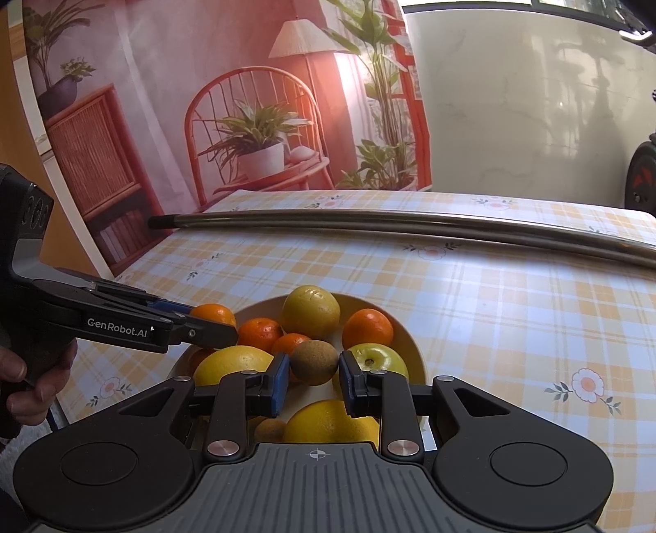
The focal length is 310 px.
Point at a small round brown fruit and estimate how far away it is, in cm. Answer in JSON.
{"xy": [313, 361], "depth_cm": 13.0}
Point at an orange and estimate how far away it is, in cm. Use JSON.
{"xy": [367, 324], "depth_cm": 20.5}
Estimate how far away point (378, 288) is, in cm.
29.3
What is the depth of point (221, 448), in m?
0.058
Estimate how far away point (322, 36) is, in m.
0.699
